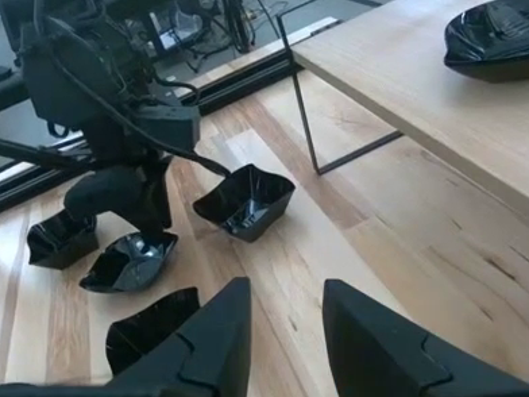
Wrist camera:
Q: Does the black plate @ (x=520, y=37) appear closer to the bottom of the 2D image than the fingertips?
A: No.
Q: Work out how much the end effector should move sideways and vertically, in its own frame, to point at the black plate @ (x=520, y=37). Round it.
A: 0.14 m right; 0.07 m up.
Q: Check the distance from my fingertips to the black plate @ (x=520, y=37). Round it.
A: 0.23 m.
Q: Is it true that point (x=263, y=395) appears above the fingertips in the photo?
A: No.
